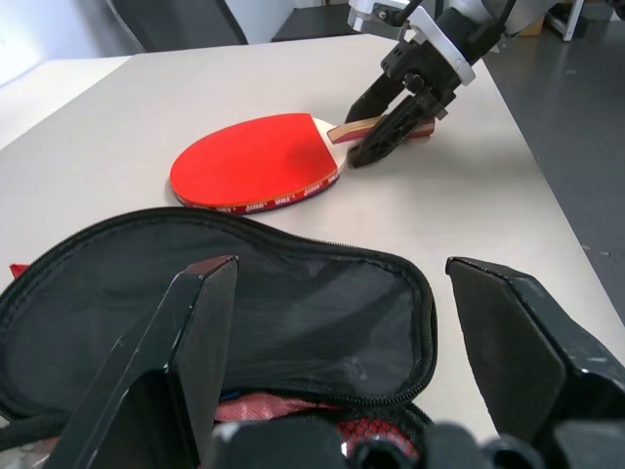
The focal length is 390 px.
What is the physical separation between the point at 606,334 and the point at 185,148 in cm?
39.0

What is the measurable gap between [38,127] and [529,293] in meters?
0.632

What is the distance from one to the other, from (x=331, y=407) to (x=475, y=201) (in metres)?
0.193

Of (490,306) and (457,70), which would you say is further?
(457,70)

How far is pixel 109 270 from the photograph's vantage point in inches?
9.85

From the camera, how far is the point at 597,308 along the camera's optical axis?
209mm

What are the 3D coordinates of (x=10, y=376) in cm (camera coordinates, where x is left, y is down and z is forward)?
(15.8, 7.3, 19.8)

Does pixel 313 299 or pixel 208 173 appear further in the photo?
pixel 208 173

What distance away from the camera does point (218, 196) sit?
0.313m

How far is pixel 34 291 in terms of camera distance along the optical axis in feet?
0.777

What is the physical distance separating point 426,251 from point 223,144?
9.08 inches

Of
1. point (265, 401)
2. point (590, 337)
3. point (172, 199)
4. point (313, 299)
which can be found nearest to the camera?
point (590, 337)

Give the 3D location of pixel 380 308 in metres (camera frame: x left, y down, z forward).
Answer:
(-0.037, 0.039, 0.213)

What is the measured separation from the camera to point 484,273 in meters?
0.085

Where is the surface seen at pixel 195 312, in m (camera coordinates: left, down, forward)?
(0.021, 0.013, 0.068)

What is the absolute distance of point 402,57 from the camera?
0.924 feet

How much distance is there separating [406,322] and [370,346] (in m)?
0.024

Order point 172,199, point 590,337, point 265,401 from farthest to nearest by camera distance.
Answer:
point 172,199, point 265,401, point 590,337

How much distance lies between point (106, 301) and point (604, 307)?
0.944ft

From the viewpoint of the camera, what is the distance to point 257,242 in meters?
0.257

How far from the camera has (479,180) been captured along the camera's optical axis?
0.990 ft

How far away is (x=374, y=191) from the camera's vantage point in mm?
314

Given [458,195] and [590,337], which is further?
[458,195]
